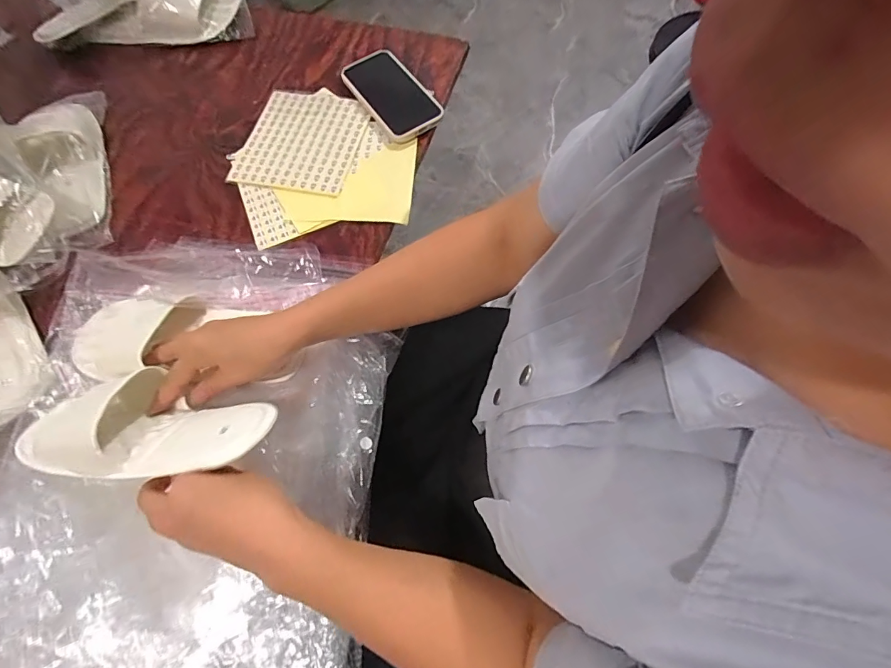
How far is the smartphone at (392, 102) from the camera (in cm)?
60.6
